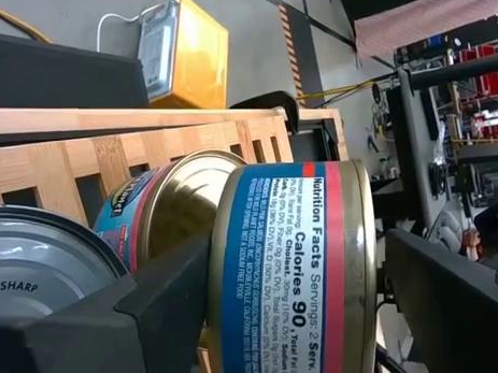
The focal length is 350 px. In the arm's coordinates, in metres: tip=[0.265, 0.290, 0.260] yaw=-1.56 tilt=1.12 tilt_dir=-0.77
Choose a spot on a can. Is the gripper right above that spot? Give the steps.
Can: pixel (290, 319)
Going straight down, the gripper lands at: (176, 257)
Error right in the image ≈ -0.016 m (measured parallel to the ground, though from here the point appears right of the landing spot)
Error up in the image ≈ -0.022 m
Image right, in the arm's axes = (cos(yaw), sin(yaw)) = (cos(-1.56), sin(-1.56)) = (0.011, -1.000)
Image up, in the arm's axes = (-sin(yaw), cos(yaw)) = (1.000, 0.011)
Move = error right × image right + error up × image up = -0.016 × (0.011, -1.000) + (-0.022) × (1.000, 0.011) = (-0.022, 0.016) m
Target = tip + move = (0.265, 0.290) + (-0.022, 0.016) = (0.243, 0.306) m
Distance to move = √((-0.022)² + 0.016²) = 0.027 m
Lined up (within 0.02 m)? 0.027 ≥ 0.02, so no
